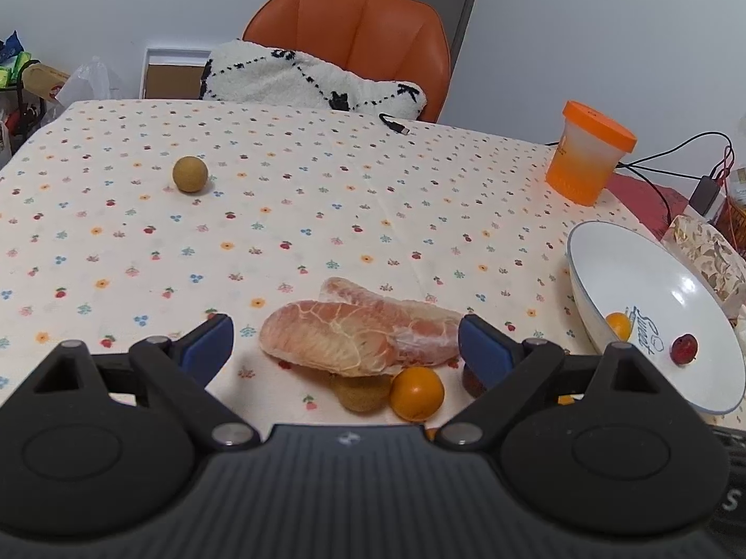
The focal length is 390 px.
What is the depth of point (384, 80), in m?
0.816
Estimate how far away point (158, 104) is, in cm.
38.7
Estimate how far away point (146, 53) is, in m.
1.346
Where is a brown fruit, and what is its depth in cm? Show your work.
Position in the image: (360, 396)
Edges: (334, 395), (388, 395)
Size in pixels = 388 - 334 = 54 px
True size ≈ 2.3 cm
Depth = focal length * true size / size in pixels = 390 * 2.3 / 54 = 16.6 cm
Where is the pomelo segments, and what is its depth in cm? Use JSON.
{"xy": [351, 338], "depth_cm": 15.4}
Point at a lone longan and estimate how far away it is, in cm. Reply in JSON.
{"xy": [190, 174], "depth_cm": 26.1}
